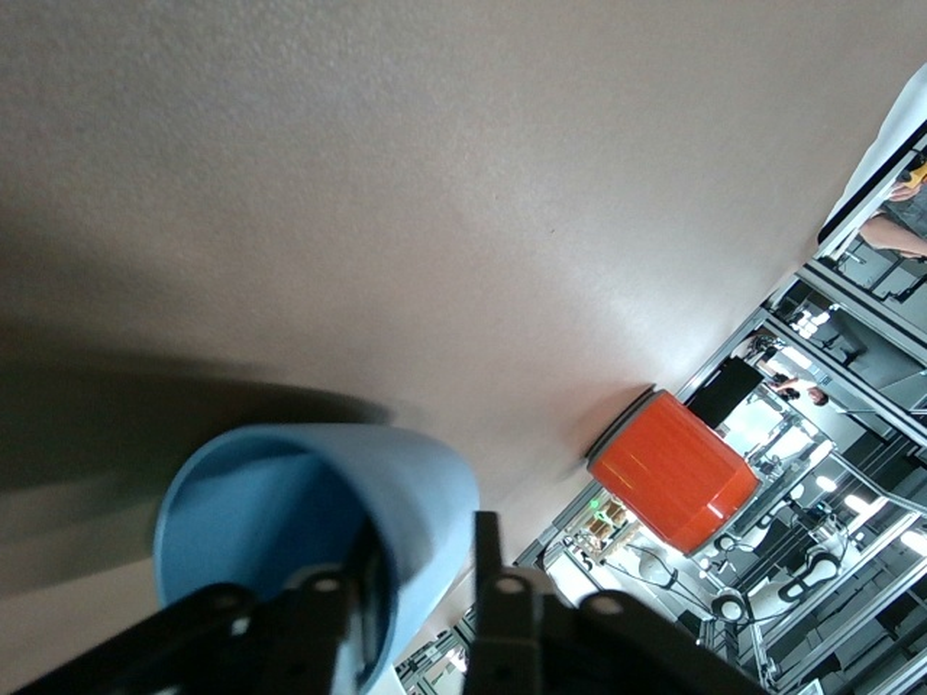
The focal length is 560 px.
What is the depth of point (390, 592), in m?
0.141
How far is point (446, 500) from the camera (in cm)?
18.3
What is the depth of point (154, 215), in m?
0.104
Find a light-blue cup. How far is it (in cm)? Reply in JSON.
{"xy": [271, 500], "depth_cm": 19.3}
